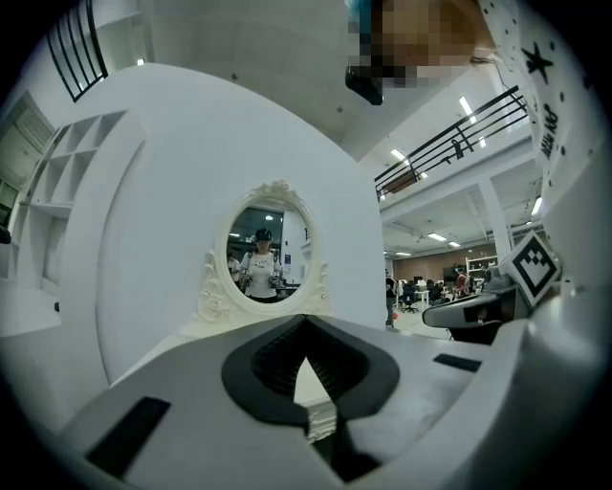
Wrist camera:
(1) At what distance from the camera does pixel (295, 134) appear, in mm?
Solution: 947 mm
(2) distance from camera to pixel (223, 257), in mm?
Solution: 608 mm
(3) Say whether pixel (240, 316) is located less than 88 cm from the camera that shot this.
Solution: Yes
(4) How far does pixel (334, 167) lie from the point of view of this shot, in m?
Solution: 1.029 m
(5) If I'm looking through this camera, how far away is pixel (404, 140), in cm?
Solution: 378.8 cm
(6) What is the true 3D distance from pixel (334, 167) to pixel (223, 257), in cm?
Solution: 99.1 cm
